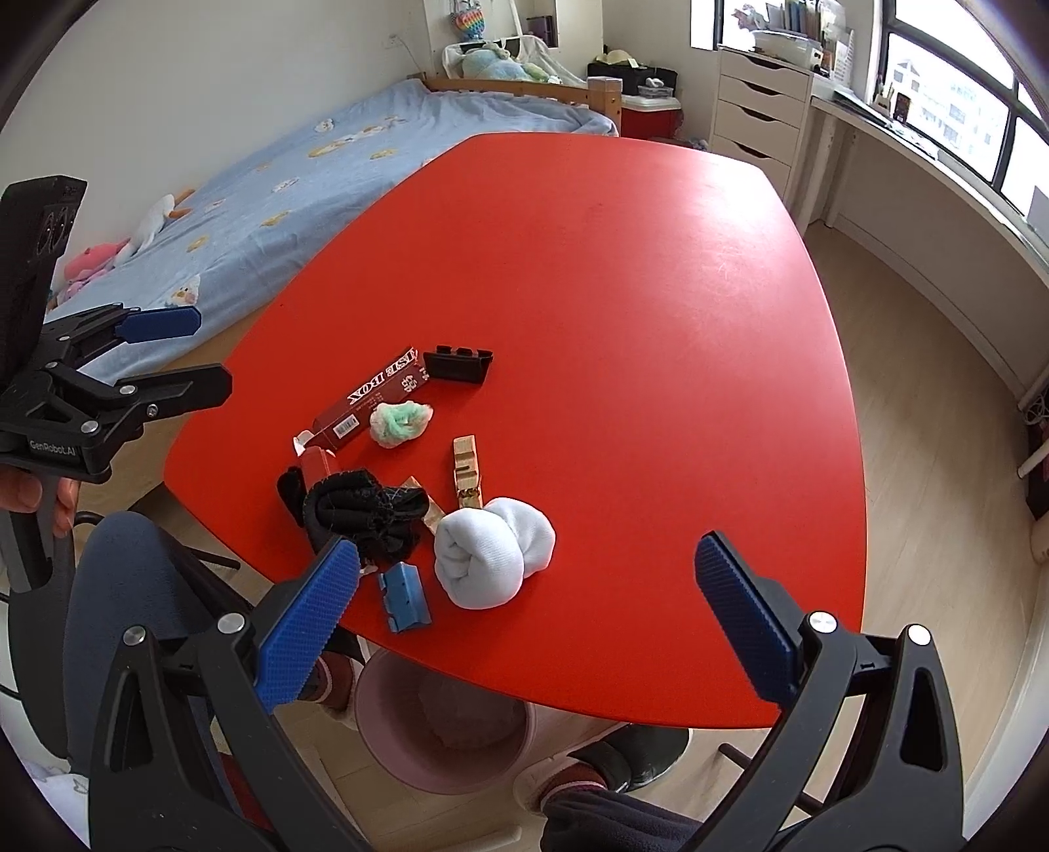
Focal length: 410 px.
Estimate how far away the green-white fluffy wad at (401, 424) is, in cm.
23.9
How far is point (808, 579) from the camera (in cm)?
16.7
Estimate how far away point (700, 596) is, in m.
0.173
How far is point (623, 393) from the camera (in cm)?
24.6
